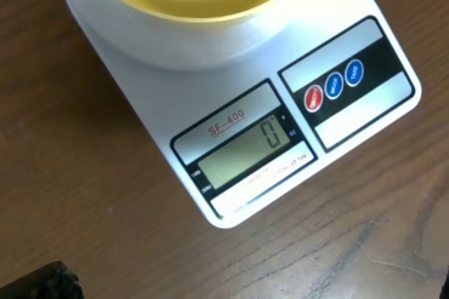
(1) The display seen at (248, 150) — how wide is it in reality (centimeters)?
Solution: ~1.7 centimeters.
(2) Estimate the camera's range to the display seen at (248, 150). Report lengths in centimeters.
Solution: ~22.6 centimeters.
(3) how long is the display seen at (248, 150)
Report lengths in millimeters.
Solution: ~51 millimeters.
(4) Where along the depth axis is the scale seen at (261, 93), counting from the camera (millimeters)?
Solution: ~224 millimeters.
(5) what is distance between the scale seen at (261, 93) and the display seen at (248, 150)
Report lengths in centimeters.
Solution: ~3.3 centimeters.
